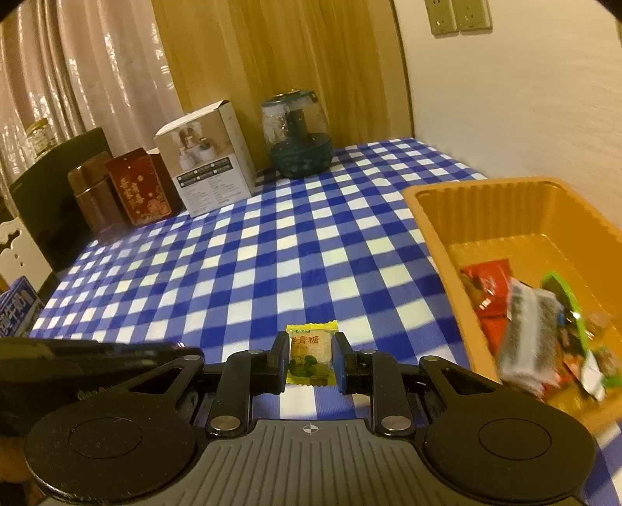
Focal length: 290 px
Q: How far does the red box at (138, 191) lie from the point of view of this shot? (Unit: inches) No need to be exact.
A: The red box at (138, 191) sits about 20 in away.
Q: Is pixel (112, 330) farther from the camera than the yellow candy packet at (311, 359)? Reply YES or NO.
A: YES
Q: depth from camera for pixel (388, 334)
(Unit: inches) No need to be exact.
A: About 9 in.
